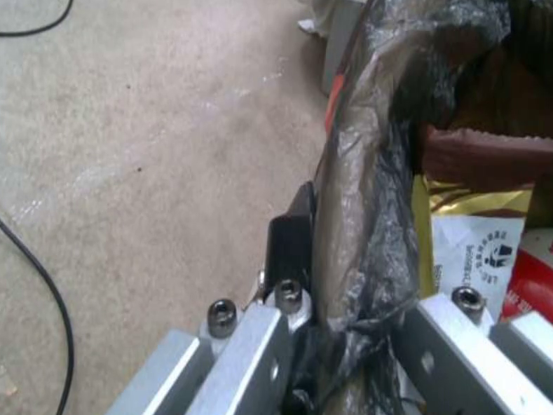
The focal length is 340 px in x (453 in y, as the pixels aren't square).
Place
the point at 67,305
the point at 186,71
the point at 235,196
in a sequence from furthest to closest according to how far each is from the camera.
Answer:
1. the point at 186,71
2. the point at 235,196
3. the point at 67,305

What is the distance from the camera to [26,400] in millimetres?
389

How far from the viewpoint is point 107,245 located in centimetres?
50.0

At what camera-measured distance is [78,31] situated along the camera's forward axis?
757 mm

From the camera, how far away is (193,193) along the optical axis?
1.867ft

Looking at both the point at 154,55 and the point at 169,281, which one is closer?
the point at 169,281

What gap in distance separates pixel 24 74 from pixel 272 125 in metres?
0.479

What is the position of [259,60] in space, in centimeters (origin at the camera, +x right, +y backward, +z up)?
(-3.9, -79.3, 25.7)

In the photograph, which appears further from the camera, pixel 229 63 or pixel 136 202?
pixel 229 63

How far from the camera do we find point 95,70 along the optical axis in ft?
2.278

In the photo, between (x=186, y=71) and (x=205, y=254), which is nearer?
(x=205, y=254)

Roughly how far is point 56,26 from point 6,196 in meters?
0.369

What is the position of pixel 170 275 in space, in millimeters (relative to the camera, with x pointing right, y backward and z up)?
(-149, -491, -72)

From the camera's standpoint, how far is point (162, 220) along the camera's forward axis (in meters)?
0.534

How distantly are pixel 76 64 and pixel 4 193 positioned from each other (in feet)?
0.872

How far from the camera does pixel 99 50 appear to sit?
2.401 feet

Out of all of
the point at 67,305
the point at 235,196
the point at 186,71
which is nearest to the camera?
the point at 67,305

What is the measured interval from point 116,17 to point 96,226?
46.8cm

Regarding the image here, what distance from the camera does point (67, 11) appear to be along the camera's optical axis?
2.558ft

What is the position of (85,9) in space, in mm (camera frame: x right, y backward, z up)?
(-446, -805, 348)

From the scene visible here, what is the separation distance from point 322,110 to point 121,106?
39.9cm

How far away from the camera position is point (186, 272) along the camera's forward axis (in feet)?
1.630

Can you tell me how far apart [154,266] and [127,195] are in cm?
11.5
